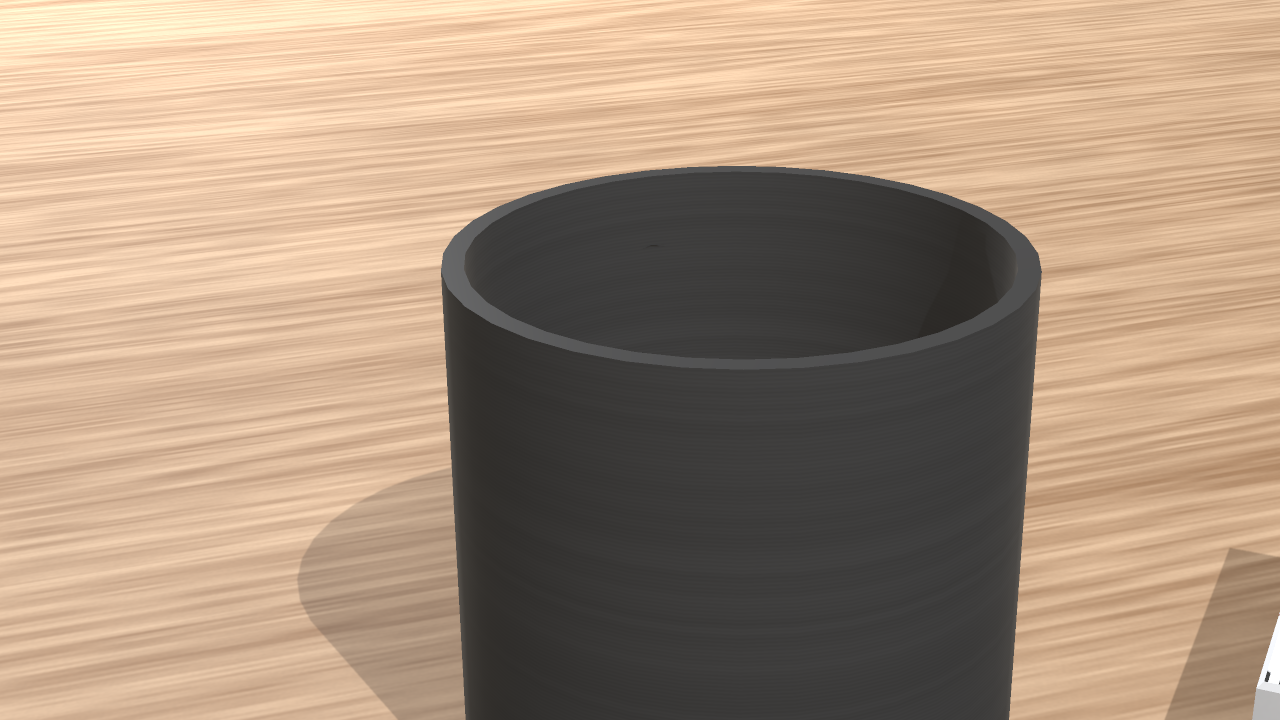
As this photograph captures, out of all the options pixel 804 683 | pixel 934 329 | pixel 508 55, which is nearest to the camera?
pixel 804 683

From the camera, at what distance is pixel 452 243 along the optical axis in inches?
10.34

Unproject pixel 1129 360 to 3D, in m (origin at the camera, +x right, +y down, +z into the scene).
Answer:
(0.107, 0.000, 0.422)

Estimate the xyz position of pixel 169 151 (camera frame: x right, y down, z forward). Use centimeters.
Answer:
(-14.1, -6.2, 57.9)

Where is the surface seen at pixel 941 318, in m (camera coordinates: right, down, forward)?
(0.044, -0.006, 0.283)

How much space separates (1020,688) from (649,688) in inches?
3.36

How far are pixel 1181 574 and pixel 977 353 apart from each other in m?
0.121

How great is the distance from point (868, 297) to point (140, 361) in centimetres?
19.9

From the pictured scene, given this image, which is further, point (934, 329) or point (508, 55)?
point (508, 55)

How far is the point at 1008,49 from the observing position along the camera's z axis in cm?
68.3

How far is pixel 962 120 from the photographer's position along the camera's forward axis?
0.600 meters

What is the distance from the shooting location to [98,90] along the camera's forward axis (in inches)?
25.42

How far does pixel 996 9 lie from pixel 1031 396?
0.514 metres

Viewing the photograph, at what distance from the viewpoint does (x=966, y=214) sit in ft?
0.894

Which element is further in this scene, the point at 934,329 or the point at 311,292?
the point at 311,292

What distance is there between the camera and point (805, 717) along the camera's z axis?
0.240 m

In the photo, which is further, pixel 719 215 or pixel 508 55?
pixel 508 55

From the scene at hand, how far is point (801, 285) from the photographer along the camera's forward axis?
0.973 feet

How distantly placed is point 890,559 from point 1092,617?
99 millimetres

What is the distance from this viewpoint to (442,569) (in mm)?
339

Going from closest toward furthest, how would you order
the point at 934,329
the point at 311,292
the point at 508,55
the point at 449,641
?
the point at 934,329
the point at 449,641
the point at 311,292
the point at 508,55

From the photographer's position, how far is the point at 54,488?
14.58 inches

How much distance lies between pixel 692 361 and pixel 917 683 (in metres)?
0.054
